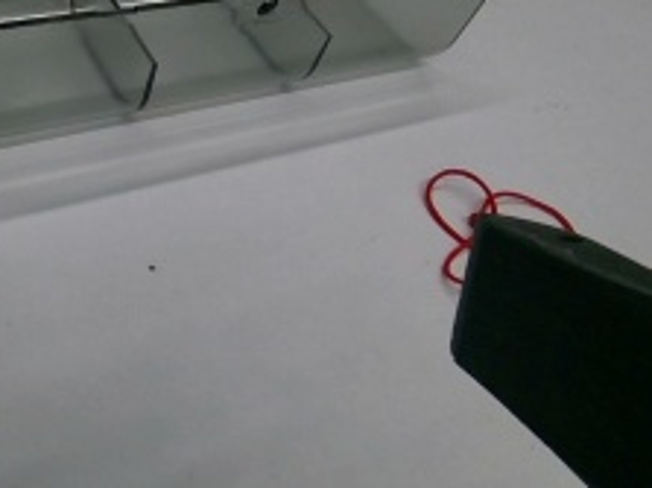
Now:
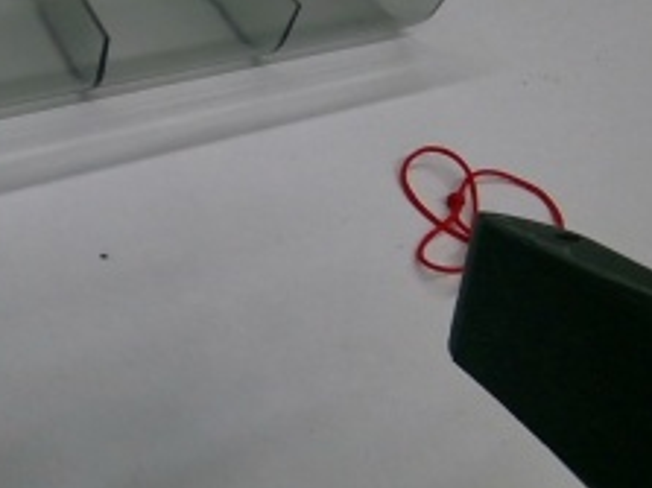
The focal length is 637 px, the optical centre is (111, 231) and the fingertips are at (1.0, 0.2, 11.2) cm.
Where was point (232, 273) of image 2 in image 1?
[270, 285]
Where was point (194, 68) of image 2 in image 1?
[228, 94]
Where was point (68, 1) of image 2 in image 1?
[116, 30]
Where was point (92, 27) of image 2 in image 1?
[140, 54]
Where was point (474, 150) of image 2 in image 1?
[493, 173]
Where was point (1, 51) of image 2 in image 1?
[53, 75]
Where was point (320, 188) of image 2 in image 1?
[349, 207]
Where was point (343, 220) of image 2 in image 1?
[372, 237]
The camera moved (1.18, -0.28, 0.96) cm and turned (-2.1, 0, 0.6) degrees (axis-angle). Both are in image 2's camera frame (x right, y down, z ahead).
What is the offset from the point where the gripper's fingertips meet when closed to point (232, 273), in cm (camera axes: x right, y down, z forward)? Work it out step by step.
Match in image 1: (270, 285)
Lens distortion: small
Corrected for the turn = (270, 285) rotated by (2.1, 0, -0.6) degrees = (270, 260)
Shift in x = 270 - 232 = 38 px
Pixels from centre = 270 - 111 = 159 px
Depth = (focal length × move right - pixels from centre × move ahead) / shift = (637 × 1.18 - 159 × 0.96) / 38 = (751.66 - 152.64) / 38 = 599.02 / 38 = 15.8 cm
Right of the camera = (x - centre x) × depth / focal length = (232 - 111) × 15.8 / 637 = 3.0 cm
Down from the camera = (y - centre y) × depth / focal length = (273 - 231) × 15.8 / 637 = 1.0 cm
From the fingertips = (right, down, depth) - fingertips = (3.0, 1.0, 15.8) - (1.0, 0.2, 11.2) = (2.0, 0.8, 4.6) cm
Between the fingers? no
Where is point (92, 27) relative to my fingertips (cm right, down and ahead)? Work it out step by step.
Match in image 1: (140, 54)
Lens distortion: small
Corrected for the turn = (140, 54) rotated by (2.1, 0, -0.6) degrees = (138, 28)
Shift in x = 138 - 92 = 46 px
Pixels from centre = 138 - 111 = 27 px
Depth = (focal length × move right - pixels from centre × move ahead) / shift = (637 × 1.18 - 27 × 0.96) / 46 = (751.66 - 25.92) / 46 = 725.74 / 46 = 15.8 cm
Right of the camera = (x - centre x) × depth / focal length = (92 - 111) × 15.8 / 637 = -0.5 cm
Down from the camera = (y - centre y) × depth / focal length = (27 - 231) × 15.8 / 637 = -5.1 cm
From the fingertips = (right, down, depth) - fingertips = (-0.5, -5.1, 15.8) - (1.0, 0.2, 11.2) = (-1.5, -5.3, 4.6) cm
Between the fingers? no
